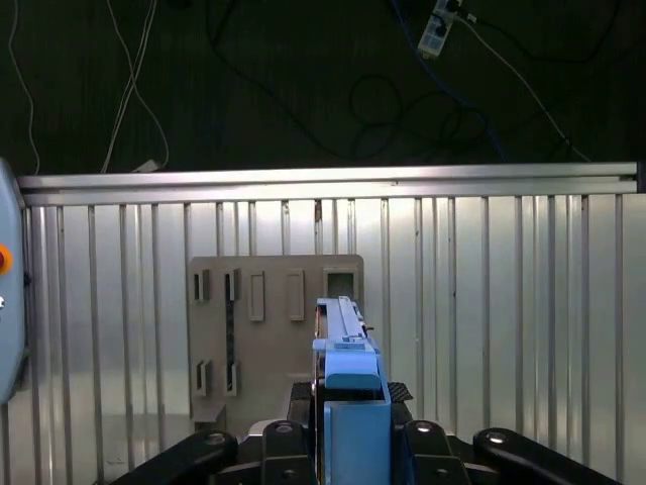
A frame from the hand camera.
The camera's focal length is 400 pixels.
distance from camera to the grey fixture seen at x=276, y=338?
478 mm
Estimate depth: point x=134, y=52.
1323 mm
What's the 3D distance the disk seen at x=348, y=375 to the grey fixture seen at x=276, y=338?
361 mm
Looking at this photo, would you say point x=116, y=366 is nearer to the camera than the disk seen at x=348, y=375?
No
Distance from camera to point x=632, y=144 minus distance to point x=143, y=368: what is it?
795 mm
How much more distant than point x=142, y=252 is point x=165, y=116?
839 mm
How far do you reckon point x=580, y=66 is from point x=165, y=116?
1371 mm
how far away is point x=142, y=252 from point x=134, y=52
1135 mm
